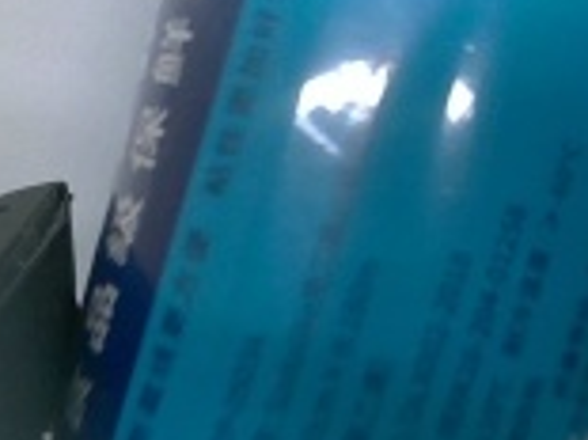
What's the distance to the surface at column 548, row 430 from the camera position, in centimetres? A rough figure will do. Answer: 7
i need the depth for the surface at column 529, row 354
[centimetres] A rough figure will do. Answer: 7
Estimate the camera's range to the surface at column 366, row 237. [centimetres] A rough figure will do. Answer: 6
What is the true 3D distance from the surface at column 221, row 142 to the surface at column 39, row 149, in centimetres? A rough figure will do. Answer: 7
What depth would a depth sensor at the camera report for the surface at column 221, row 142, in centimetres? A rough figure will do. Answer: 6
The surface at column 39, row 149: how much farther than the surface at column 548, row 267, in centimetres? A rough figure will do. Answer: 6
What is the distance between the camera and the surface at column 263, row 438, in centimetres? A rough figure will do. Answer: 7
